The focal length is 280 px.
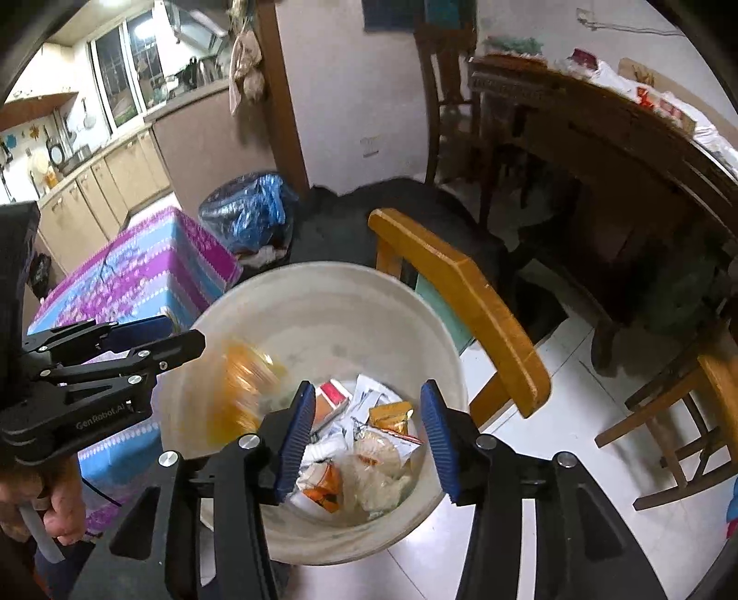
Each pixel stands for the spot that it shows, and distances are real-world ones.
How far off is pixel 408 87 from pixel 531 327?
1138mm

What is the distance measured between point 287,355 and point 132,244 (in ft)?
1.40

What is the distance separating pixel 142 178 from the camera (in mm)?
1782

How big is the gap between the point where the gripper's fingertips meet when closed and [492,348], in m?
0.13

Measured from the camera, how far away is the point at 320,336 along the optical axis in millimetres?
338

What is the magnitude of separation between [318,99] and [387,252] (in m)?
0.93

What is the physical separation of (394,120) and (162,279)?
3.924ft

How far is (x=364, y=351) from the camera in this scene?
342 millimetres

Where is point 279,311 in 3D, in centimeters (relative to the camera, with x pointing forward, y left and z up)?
(29.0, 9.3, 0.4)

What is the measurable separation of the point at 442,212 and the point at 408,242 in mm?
819

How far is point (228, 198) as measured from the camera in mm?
935

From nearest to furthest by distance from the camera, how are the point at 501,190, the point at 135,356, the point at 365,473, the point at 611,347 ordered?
the point at 135,356, the point at 365,473, the point at 611,347, the point at 501,190

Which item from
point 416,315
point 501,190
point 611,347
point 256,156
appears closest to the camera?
point 416,315

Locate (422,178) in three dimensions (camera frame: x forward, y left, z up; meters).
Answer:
(1.382, -0.291, 0.736)

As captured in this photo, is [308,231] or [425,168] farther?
[425,168]

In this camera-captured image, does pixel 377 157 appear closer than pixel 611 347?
No

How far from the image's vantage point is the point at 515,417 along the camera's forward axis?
655 mm

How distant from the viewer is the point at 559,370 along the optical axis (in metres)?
0.72

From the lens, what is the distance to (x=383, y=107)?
1.00 meters

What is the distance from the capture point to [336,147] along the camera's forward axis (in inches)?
41.14

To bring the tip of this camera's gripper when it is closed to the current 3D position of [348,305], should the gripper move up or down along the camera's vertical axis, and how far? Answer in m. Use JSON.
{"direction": "up", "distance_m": 0.046}

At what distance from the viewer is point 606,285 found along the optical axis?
2.178ft

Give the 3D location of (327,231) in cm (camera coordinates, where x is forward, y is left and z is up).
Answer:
(90.2, 13.6, 27.5)

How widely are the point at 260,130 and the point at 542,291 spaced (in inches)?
54.20

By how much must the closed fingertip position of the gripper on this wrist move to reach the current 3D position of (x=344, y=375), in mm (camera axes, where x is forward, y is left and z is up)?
(262, 35, -46)

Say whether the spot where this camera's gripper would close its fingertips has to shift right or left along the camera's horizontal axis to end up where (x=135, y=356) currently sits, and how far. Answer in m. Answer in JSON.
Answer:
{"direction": "left", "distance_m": 0.121}
